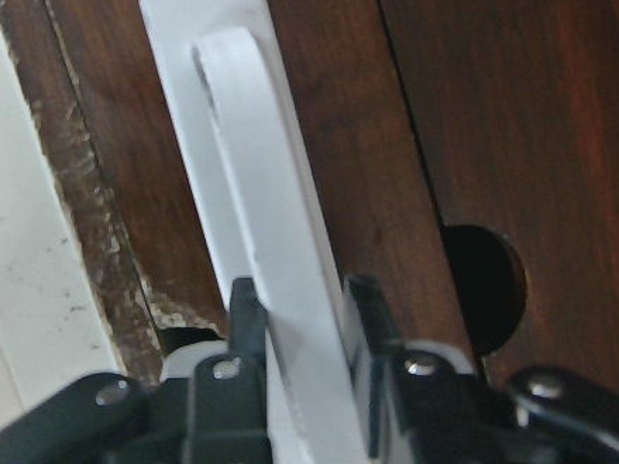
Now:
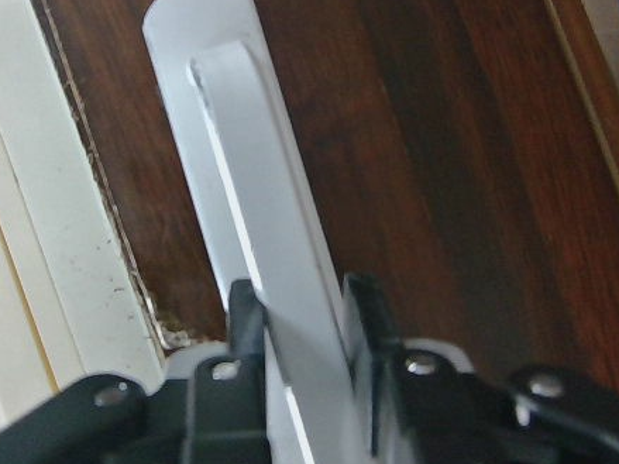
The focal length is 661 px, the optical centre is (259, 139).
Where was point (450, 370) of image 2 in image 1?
on the gripper
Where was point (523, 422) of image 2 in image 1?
on the gripper
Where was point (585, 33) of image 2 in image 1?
out of view
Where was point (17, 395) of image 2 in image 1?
out of view
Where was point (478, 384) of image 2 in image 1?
on the gripper
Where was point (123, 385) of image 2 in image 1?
on the gripper
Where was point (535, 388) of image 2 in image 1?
on the gripper
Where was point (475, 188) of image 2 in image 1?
[581, 184]
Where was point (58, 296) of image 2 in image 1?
out of view
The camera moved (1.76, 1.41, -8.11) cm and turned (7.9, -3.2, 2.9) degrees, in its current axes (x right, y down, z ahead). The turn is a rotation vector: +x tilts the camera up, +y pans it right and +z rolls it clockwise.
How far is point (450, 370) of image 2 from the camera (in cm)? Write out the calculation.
In image 1: it moves with the camera, so can't triangulate
Estimated depth ≈ 10.8 cm
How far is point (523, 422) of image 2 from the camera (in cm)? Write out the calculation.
In image 1: it moves with the camera, so can't triangulate
Estimated depth ≈ 10.2 cm
